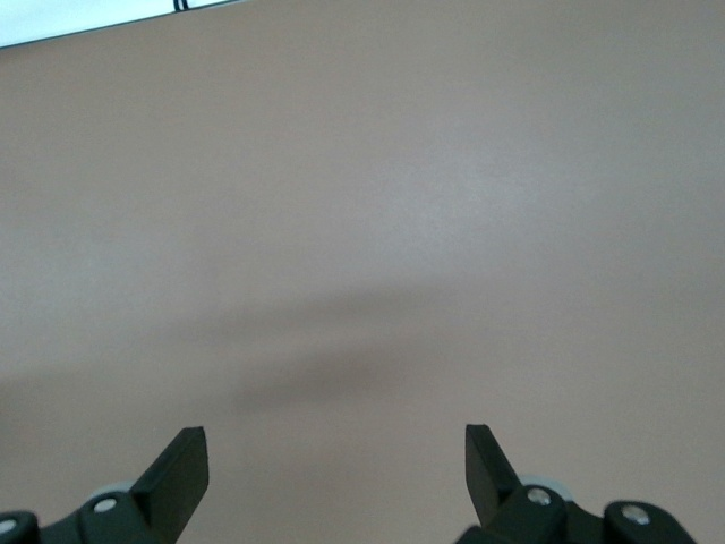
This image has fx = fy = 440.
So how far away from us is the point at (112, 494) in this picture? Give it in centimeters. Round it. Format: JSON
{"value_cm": 11}
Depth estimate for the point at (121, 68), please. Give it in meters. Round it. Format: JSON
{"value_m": 0.54}
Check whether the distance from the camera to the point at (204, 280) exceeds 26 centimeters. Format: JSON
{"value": true}
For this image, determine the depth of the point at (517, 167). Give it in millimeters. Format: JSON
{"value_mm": 505}
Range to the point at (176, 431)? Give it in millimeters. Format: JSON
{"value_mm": 563}
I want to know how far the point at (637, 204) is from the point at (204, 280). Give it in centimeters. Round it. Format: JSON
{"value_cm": 52}
